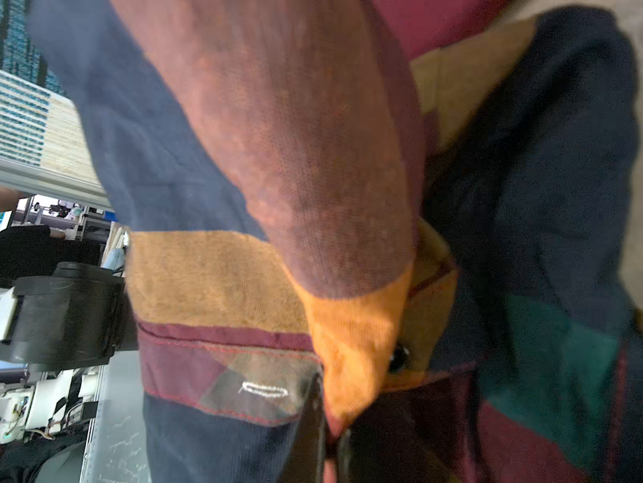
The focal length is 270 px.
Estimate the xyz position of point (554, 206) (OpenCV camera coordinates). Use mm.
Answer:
(73, -10, 83)

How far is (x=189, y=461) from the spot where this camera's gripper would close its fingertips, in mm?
71

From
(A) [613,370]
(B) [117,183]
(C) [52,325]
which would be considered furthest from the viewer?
(C) [52,325]

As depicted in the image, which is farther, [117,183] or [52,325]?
[52,325]

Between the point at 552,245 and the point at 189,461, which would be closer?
the point at 552,245

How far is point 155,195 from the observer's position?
0.306 feet

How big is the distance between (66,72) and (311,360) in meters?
0.11

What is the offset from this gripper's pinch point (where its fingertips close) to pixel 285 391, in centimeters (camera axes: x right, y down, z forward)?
(-1.4, -0.1, 0.0)

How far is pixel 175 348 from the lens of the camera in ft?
0.36

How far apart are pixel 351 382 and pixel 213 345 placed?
58 millimetres

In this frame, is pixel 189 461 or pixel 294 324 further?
pixel 189 461

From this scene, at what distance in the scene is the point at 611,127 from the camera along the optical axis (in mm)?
79

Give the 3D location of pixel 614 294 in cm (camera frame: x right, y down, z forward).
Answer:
(8.3, 1.4, 7.5)

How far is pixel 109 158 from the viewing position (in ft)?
0.31

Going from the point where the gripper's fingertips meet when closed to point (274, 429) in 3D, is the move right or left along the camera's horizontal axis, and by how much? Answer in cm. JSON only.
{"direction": "left", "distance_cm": 1.9}

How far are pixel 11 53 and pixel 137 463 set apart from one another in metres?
0.53

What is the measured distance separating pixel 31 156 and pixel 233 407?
2.129ft

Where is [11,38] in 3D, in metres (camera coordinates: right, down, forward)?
(-0.387, -0.238, 0.349)

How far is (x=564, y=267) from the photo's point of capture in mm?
80

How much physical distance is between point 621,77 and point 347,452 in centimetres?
12.7

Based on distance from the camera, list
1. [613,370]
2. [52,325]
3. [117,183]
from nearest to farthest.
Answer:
[613,370] < [117,183] < [52,325]

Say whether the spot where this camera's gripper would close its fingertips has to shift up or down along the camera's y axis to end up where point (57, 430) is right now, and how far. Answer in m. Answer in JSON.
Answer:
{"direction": "down", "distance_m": 0.431}

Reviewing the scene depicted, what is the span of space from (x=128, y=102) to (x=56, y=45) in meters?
0.03

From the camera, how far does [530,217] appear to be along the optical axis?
0.283ft

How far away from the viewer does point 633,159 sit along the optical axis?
77 mm

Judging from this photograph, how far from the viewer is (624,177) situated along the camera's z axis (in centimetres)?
7.7

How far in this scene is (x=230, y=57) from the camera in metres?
0.05
